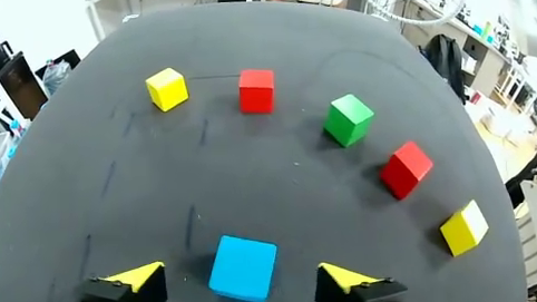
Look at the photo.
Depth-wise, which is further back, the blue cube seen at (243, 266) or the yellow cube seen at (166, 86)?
yellow cube
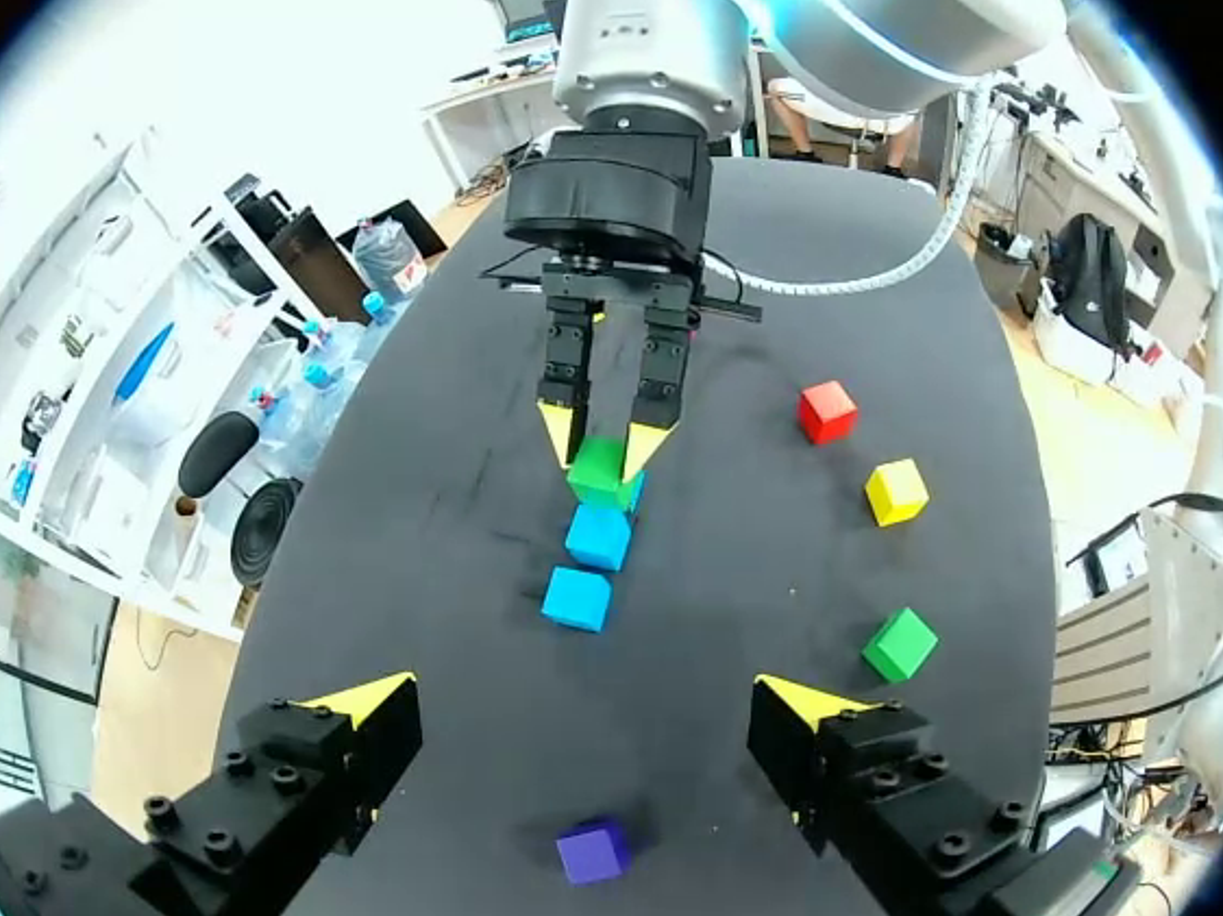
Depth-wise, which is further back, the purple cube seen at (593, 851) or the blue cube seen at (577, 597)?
blue cube
